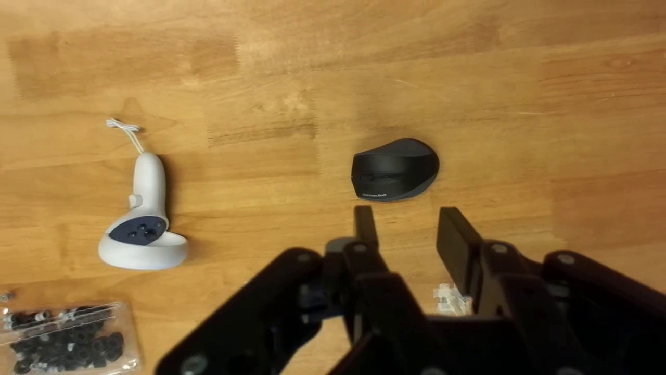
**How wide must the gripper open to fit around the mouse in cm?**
6.7

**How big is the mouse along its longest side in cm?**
10.4

